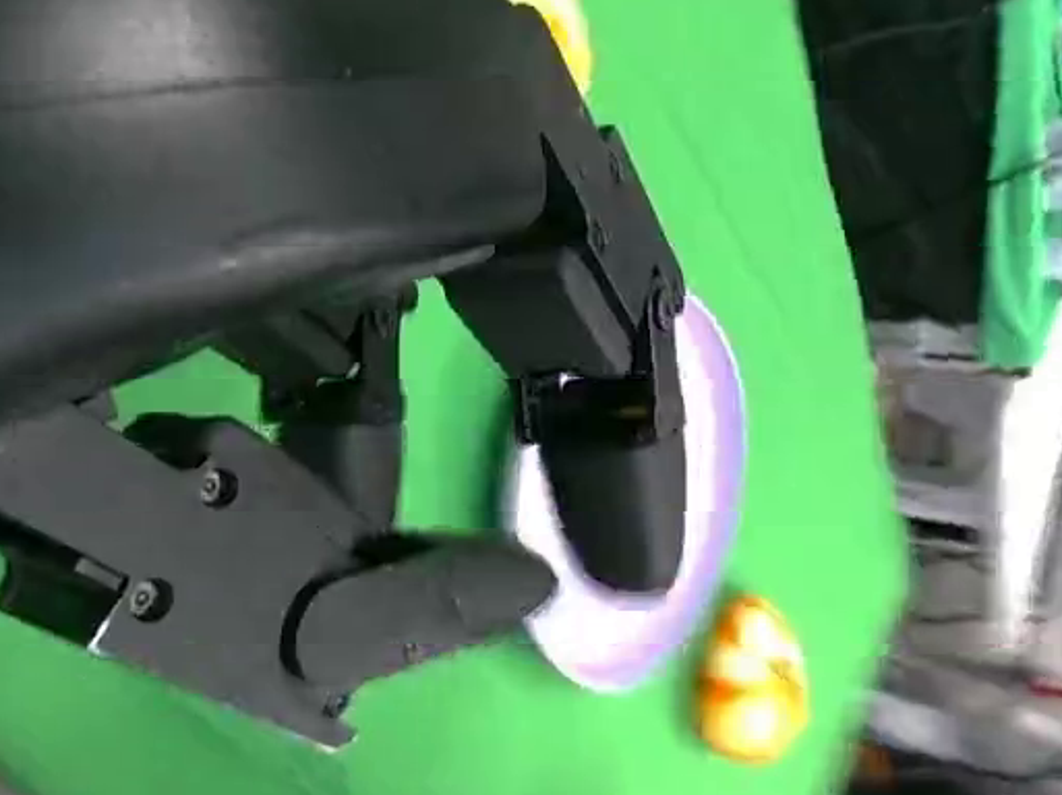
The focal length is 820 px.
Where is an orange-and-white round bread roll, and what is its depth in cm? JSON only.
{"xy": [754, 682], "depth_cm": 50.7}
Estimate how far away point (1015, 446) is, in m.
1.204
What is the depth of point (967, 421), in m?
3.136
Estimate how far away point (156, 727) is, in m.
0.232
